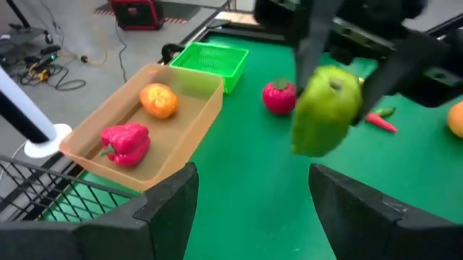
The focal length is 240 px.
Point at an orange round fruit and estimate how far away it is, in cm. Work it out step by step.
Pixel: (158, 97)
Endpoints: (145, 87), (172, 114)
Span in the image = sqrt((172 - 145)^2 + (114 - 87)^2) = 38 px
Real span ≈ 7.6 cm
Distance from the camera = focal length * real span / span in the image = 240 * 7.6 / 38 = 48.0 cm
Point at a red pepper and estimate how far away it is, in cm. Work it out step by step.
Pixel: (126, 141)
Endpoints: (125, 124), (125, 166)
Span in the image = 166 - 124 = 42 px
Real span ≈ 7.1 cm
Distance from the camera = focal length * real span / span in the image = 240 * 7.1 / 42 = 40.6 cm
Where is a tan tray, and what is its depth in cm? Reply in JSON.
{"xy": [177, 128], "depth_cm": 46.3}
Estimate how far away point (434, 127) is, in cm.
42.8
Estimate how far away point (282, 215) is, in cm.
33.8
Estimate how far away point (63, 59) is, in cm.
237.2
